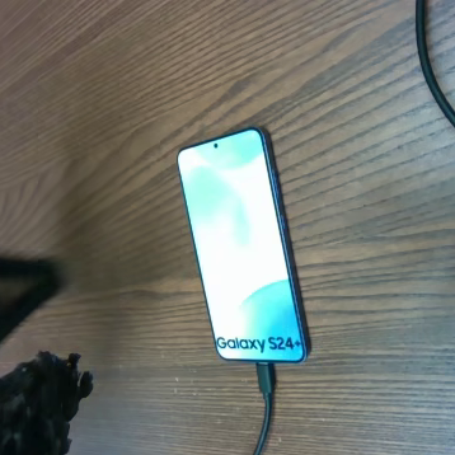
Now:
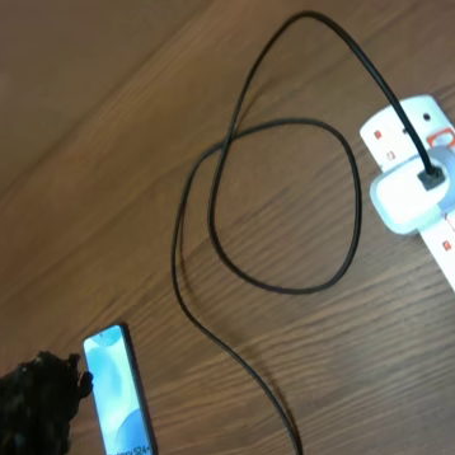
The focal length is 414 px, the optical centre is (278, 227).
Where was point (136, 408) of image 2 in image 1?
[279, 280]
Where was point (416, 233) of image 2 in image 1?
out of view
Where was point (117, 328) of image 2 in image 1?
[253, 135]
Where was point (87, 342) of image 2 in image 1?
[184, 156]
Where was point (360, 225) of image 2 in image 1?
out of view
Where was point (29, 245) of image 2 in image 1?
out of view
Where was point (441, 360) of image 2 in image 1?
out of view
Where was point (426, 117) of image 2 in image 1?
out of view
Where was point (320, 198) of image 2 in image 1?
out of view
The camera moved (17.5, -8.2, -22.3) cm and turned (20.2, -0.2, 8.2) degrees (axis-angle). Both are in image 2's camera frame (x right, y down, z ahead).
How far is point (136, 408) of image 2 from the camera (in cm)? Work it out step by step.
In image 1: (279, 280)
Lens distortion: small
With the camera's turn undone = (279, 280) rotated by (-20.2, 0.2, -8.2) degrees = (300, 441)
Disparity in x = 300 − 136 = 164 px
Pixels from centre = 300 − 278 = 22 px
Depth = (focal length × move right − pixels from centre × move ahead) / disparity = (414 × 17.5 − 22 × (-22.3)) / 164 = (7245 − (-490.6)) / 164 = 7735.6 / 164 = 47.2 cm
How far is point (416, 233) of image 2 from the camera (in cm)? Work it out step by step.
In image 1: out of view, so can't triangulate
Depth by eye ≈ 35.2 cm
